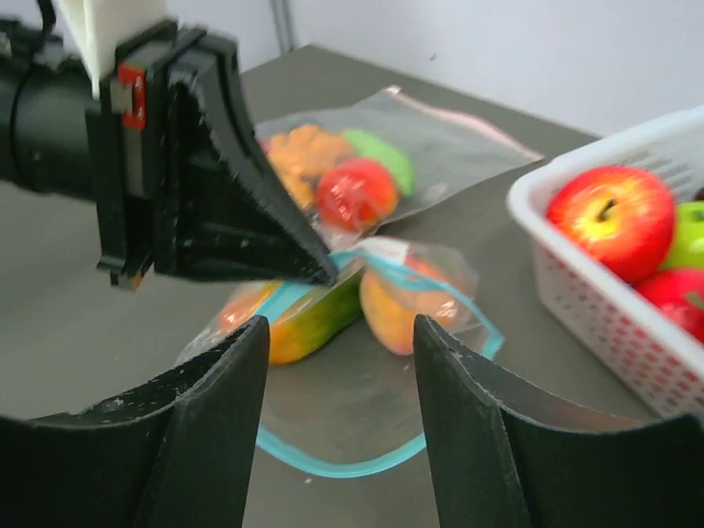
Estimate the camera's range to the spot at (538, 125). Use a full sentence.
Answer:
The distance from the camera to the spot at (538, 125) comes out to 55.3 cm.
camera to the spot at (457, 370) distance pls
Use a full sentence.
Answer:
From where the picture was taken, the spot at (457, 370) is about 9.7 cm away.
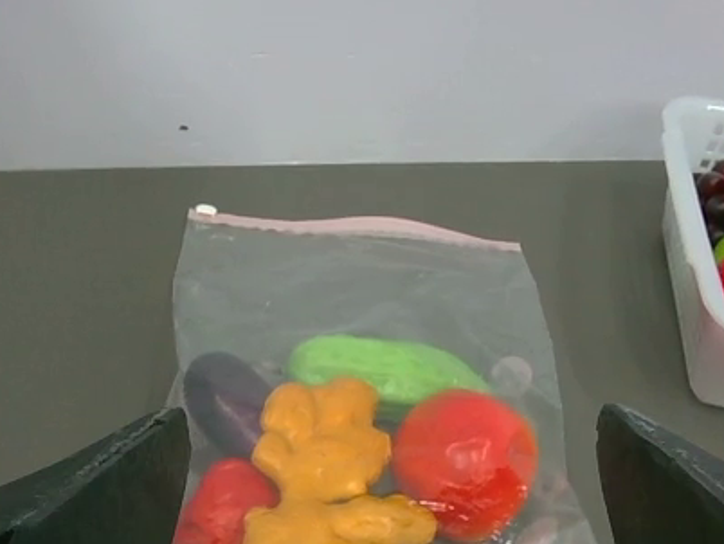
Estimate the camera's range to the spot at (640, 292). Use a full sentence.
Answer:
The distance from the camera to the spot at (640, 292) comes out to 54.3 cm.
camera to the spot at (56, 154) distance pls
Use a full sentence.
Answer:
From where the picture was taken, the spot at (56, 154) is about 58.4 cm away.
